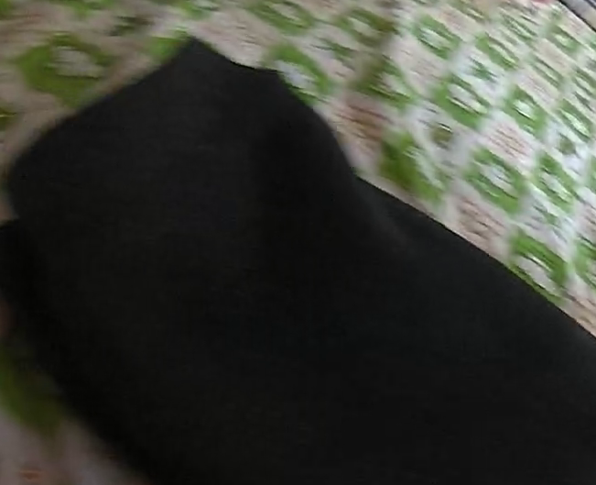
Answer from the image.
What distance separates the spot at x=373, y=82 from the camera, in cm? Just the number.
30.8
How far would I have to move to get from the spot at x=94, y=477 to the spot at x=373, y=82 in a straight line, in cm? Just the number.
24.9
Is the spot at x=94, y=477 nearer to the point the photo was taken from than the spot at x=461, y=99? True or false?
true
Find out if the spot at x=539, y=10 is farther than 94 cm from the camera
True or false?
false
